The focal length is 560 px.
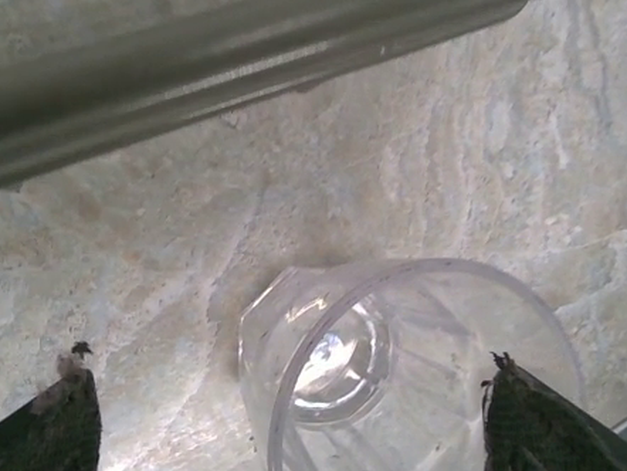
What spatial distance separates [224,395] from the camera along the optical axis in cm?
20.7

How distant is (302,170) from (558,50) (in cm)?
13.3

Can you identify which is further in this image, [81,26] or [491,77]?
[491,77]

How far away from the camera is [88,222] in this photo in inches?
7.41

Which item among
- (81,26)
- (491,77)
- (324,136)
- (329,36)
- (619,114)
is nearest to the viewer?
(329,36)

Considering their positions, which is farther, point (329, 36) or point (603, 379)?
point (603, 379)

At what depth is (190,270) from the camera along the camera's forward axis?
20.0 centimetres

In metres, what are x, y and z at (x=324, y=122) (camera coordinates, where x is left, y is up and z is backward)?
(-0.004, 0.044, -0.214)

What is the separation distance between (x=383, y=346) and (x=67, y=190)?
133mm

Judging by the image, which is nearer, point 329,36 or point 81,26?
point 329,36

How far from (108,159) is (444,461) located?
18.1 cm

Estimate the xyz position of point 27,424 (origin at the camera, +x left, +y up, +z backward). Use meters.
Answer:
(0.038, -0.025, -0.072)

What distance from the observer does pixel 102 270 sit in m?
0.191

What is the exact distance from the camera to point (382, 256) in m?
0.224

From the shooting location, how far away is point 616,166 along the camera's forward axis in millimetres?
262

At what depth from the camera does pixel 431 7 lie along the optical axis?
60 millimetres

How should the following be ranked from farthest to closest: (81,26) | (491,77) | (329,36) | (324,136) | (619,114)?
1. (619,114)
2. (491,77)
3. (324,136)
4. (81,26)
5. (329,36)

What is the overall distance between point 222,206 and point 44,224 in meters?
0.061

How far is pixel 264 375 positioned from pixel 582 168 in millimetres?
170

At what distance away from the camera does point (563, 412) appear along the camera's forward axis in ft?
0.252

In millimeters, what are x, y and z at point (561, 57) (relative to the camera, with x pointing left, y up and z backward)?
(-111, 80, -249)

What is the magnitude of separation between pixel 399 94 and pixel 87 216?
5.07 inches

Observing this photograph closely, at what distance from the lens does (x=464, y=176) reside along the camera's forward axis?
0.236 meters
